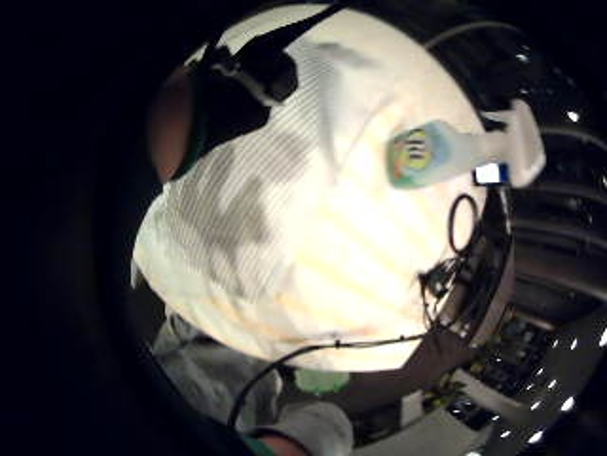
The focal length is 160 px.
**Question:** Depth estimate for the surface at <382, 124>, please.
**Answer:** 8.3 in.

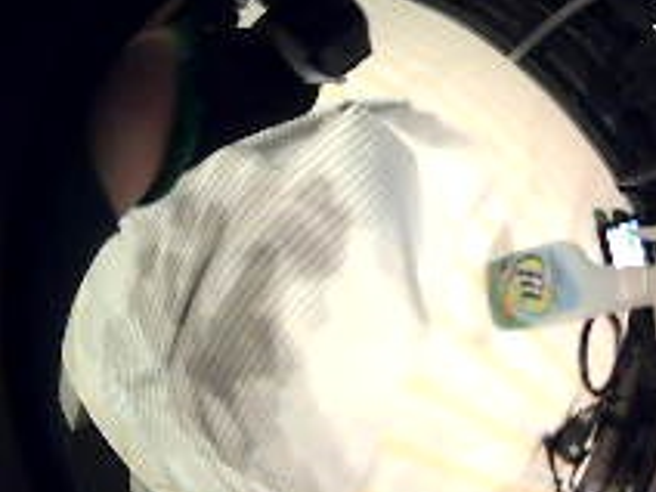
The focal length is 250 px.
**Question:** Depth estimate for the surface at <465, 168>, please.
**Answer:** 10.0 in.

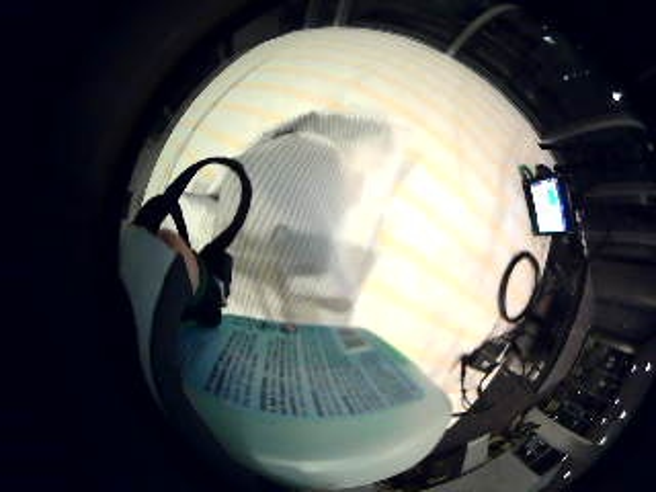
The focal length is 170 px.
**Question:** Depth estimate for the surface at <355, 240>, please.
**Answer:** 7.6 in.

